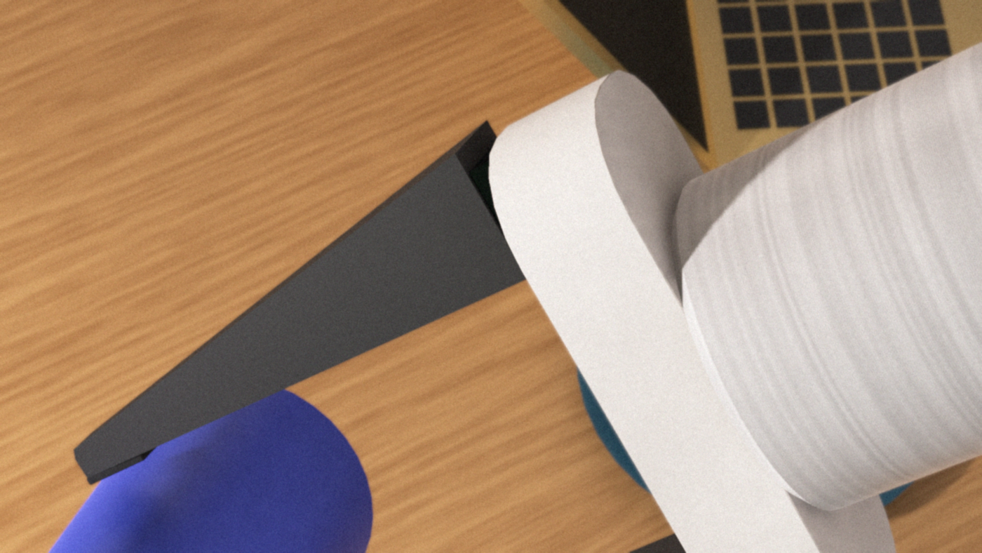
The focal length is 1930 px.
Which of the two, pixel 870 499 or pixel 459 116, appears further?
pixel 459 116

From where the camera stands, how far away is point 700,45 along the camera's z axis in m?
0.945

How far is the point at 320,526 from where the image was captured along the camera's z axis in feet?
1.524

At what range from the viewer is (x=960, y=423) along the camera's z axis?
348 millimetres

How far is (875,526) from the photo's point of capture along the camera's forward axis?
16.01 inches

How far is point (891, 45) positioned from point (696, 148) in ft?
0.420

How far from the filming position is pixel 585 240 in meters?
0.361

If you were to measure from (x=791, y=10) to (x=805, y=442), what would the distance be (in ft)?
2.071

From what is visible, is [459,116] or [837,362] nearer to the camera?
[837,362]

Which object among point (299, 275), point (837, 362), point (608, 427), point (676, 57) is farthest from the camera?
point (676, 57)

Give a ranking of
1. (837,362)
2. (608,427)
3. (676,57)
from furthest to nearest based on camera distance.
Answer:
1. (676,57)
2. (608,427)
3. (837,362)

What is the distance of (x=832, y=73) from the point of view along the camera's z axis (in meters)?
0.937

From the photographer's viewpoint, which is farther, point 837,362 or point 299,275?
point 299,275

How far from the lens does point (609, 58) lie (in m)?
0.828

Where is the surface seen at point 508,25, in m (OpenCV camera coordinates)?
(0.009, -0.125, 0.964)

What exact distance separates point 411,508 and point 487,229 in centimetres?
46.4

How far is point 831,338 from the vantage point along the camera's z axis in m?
0.344

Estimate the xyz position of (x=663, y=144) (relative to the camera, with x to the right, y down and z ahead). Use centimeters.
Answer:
(3.5, -2.7, 38.9)

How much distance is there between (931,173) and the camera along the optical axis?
338mm

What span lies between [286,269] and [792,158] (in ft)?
1.810

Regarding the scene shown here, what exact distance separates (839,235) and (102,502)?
0.191 m

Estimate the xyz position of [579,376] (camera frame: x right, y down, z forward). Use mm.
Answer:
(39, 44, 845)

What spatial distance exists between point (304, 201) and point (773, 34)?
9.65 inches
